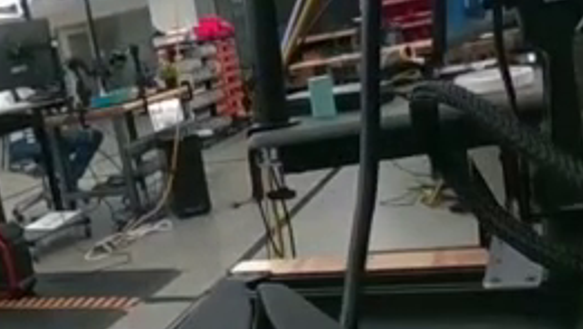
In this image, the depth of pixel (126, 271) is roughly 3.70 m.
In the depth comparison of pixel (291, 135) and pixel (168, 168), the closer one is pixel (291, 135).
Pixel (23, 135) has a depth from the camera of 4.43 m.
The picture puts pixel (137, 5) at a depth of 5.52 m.
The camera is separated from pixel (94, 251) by 4.15 m.
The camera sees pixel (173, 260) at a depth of 3.79 m.
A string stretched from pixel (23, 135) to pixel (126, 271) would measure 1.34 m.
